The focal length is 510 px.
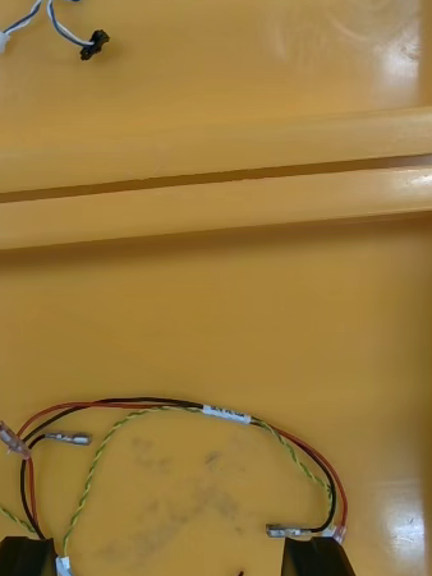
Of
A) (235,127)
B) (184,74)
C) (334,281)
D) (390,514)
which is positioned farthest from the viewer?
(390,514)

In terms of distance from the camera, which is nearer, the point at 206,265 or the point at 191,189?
the point at 191,189

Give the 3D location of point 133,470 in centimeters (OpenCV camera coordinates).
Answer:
(-4.1, 9.2, 24.7)

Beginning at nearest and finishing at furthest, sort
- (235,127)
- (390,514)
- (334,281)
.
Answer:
(235,127)
(334,281)
(390,514)

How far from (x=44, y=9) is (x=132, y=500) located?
231 millimetres

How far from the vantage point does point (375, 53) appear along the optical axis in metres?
0.232

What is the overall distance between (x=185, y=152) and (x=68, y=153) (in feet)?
0.123

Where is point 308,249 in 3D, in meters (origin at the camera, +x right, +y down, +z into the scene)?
(0.043, -0.018, 0.241)

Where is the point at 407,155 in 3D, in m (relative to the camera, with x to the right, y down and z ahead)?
(0.062, -0.043, 0.172)

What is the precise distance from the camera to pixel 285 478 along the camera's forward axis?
25.7 cm

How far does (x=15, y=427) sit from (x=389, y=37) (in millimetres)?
249

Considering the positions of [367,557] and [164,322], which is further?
[367,557]

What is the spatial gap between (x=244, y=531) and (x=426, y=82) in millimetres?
234

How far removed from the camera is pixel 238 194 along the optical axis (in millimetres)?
168

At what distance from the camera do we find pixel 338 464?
260 mm

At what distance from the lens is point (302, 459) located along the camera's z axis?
0.257 m

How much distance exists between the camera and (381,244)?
0.805 ft

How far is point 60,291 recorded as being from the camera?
0.755 ft

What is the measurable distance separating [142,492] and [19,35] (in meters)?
0.220

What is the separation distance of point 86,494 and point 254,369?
0.106 metres

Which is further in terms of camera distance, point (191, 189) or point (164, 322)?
point (164, 322)

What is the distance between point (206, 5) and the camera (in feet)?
0.719

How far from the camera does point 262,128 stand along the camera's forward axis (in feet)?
0.542
